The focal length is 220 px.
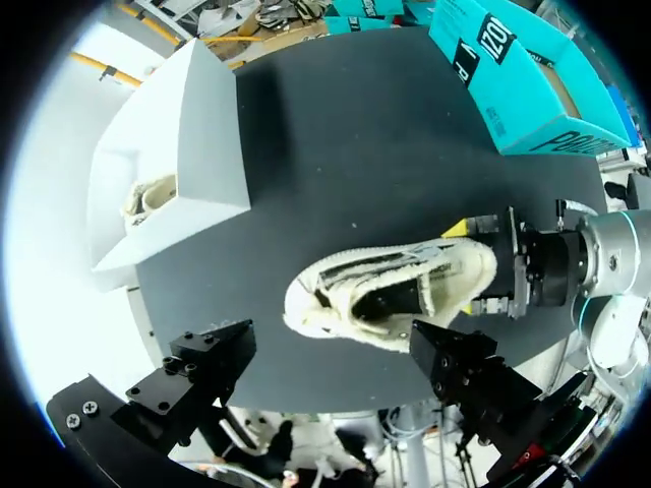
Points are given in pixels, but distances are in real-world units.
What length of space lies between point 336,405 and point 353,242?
280mm

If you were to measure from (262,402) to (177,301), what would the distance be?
262mm

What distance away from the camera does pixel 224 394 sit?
63mm

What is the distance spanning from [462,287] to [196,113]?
38.6 cm

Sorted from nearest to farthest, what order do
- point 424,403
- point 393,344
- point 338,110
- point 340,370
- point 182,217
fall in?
1. point 393,344
2. point 182,217
3. point 338,110
4. point 340,370
5. point 424,403

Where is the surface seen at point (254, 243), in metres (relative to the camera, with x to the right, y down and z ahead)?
(-0.111, -0.009, 0.299)

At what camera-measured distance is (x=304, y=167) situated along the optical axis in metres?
0.28

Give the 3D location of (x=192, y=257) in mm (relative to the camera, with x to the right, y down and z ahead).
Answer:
(-244, 14, 322)

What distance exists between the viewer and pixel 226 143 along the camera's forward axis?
247 mm

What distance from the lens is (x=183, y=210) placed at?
0.19 metres

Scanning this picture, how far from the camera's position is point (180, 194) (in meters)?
0.16

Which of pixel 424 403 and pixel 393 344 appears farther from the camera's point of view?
pixel 424 403

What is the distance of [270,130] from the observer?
282 millimetres

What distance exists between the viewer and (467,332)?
0.838 ft

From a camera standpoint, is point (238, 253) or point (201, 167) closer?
point (201, 167)

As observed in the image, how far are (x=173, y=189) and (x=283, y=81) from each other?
0.27 meters

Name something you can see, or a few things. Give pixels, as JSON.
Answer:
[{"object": "shoe", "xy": [387, 290]}]

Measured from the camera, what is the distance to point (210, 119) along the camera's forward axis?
0.682 ft
